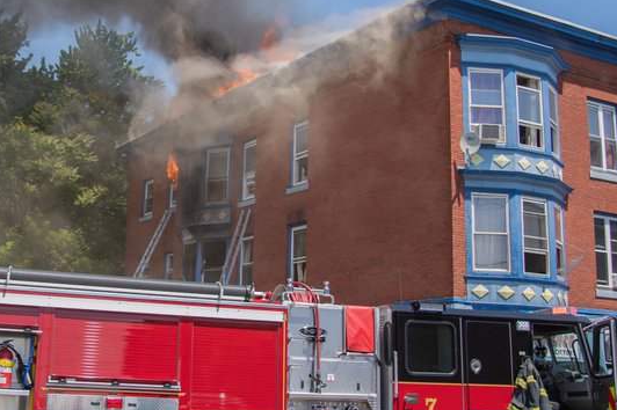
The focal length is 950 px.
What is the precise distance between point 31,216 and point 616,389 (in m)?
24.2

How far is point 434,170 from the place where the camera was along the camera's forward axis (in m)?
20.3

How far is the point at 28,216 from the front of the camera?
32048 mm

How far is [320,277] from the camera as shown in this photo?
898 inches

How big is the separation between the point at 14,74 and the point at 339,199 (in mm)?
16894

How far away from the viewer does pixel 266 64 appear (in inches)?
806

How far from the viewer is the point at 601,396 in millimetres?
11917

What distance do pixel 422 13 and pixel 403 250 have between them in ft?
16.9

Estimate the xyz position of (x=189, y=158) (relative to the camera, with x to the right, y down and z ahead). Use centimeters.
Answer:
(-341, -135, 2684)

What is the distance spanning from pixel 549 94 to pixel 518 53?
4.01 feet

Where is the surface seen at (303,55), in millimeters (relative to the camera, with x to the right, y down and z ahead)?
(-126, -3376, 21138)

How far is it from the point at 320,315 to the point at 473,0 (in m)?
11.6

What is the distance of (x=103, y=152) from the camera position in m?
34.0

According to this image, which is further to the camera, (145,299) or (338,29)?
(338,29)

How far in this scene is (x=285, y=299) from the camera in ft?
36.7

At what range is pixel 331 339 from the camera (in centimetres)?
1081

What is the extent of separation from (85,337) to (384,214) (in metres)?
12.3

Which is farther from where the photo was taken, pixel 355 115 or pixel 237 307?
pixel 355 115

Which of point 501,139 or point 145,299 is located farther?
point 501,139

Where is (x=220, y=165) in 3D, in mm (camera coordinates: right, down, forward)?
(-2465, -1126, 26385)

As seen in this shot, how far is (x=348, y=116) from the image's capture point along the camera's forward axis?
22696 mm
